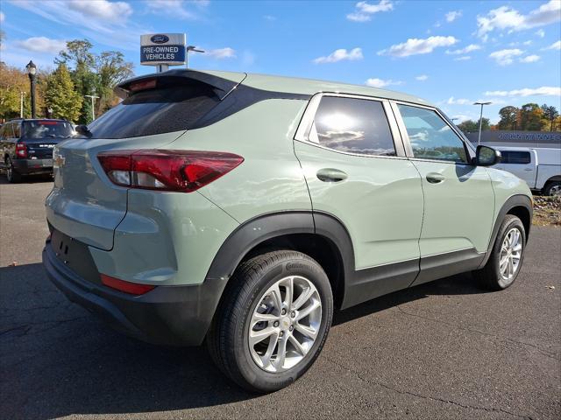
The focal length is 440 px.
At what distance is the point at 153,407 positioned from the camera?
2.43m

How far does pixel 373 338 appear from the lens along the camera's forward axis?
333cm

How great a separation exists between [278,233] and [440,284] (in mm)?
2958

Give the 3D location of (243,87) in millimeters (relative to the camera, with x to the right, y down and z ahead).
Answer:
(-221, -732, 2611)

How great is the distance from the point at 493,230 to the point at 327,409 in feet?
8.55

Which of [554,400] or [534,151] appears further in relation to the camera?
[534,151]

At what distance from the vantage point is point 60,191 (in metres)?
2.86

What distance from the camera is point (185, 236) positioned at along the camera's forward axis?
213 centimetres

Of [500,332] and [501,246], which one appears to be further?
[501,246]

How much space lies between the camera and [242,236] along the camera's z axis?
2.29 metres

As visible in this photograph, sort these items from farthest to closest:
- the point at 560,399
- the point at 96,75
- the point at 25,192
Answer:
the point at 96,75 > the point at 25,192 > the point at 560,399

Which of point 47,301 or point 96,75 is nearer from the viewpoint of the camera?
point 47,301

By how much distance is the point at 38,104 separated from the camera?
208ft

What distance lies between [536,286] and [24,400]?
4.76 meters

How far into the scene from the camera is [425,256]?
3434 mm

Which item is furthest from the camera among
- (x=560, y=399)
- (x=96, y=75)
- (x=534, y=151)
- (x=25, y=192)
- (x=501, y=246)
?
(x=96, y=75)

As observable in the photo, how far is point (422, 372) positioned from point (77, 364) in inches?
88.3

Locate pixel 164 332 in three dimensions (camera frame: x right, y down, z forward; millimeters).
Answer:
(-594, 629, 2246)

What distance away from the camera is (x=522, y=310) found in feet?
13.1

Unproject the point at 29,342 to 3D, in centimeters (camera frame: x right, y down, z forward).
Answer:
(-178, 94, 312)

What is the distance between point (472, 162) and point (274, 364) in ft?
8.35

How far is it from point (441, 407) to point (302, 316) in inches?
36.4

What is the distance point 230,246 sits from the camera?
2260 millimetres
